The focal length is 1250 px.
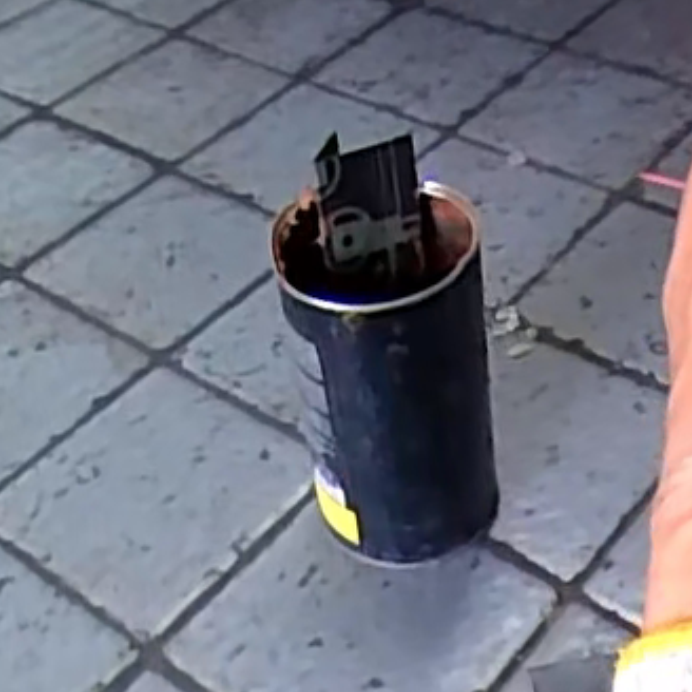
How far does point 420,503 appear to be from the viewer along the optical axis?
2.089ft

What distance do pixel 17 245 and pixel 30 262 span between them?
0.02m

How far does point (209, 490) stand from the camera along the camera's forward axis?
2.362 feet

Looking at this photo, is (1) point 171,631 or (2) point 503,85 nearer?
(1) point 171,631

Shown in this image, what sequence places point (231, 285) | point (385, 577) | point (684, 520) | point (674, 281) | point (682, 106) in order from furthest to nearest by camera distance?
point (682, 106) > point (231, 285) > point (385, 577) > point (674, 281) > point (684, 520)

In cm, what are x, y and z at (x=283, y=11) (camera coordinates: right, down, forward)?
(-5.7, -30.4, 112.7)

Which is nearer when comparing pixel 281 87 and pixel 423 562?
pixel 423 562

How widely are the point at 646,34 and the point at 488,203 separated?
27.1 cm

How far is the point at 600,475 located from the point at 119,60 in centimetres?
62.8

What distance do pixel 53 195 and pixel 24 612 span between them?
37.7cm

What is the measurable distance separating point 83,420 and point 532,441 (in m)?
0.28

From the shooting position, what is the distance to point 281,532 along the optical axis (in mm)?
695

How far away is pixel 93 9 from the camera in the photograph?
1170 millimetres

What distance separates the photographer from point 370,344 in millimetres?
559

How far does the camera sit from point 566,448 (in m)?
0.71

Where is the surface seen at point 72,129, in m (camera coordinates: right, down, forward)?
(-0.223, -0.177, 1.022)

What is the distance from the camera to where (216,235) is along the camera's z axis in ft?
2.95

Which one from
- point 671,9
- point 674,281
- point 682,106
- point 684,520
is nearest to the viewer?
point 684,520

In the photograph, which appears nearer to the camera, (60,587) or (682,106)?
(60,587)

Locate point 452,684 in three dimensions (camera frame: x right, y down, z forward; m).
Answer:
(0.052, 0.163, 0.609)

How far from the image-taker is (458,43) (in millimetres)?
1047

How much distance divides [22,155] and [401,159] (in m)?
0.50

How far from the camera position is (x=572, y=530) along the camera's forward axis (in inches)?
26.35
